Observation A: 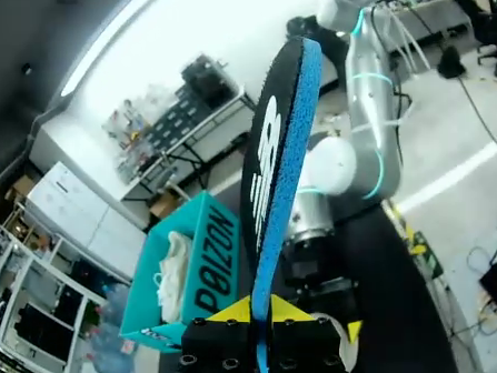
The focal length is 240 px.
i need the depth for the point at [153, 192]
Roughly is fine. about 3.7 m
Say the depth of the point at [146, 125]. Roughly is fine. about 2.8 m
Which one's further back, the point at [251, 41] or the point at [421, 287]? the point at [251, 41]
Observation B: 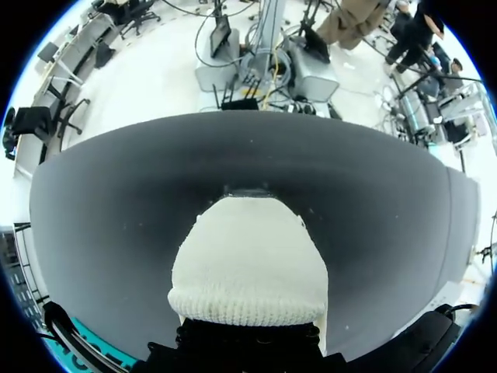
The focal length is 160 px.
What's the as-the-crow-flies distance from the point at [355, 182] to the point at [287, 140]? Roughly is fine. about 0.1 m
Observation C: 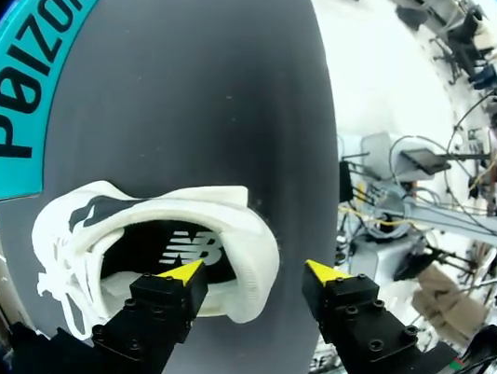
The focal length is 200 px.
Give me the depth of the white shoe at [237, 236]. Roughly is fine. about 0.1 m
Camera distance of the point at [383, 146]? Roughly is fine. about 0.7 m
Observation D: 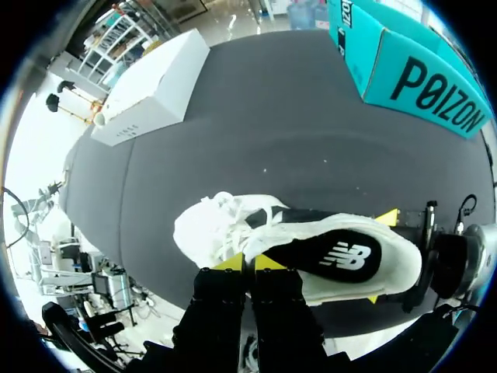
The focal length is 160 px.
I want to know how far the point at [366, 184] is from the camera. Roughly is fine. about 0.2 m
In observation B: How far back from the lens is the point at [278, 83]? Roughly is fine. about 0.8 m
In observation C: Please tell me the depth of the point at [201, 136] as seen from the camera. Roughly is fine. about 0.2 m
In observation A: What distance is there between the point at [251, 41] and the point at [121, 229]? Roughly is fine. about 3.1 m
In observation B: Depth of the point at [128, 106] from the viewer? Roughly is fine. about 0.9 m
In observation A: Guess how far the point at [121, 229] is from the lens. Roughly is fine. about 3.1 m
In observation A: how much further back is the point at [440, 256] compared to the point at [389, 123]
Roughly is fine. about 0.5 m
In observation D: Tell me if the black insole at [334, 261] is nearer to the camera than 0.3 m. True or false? true
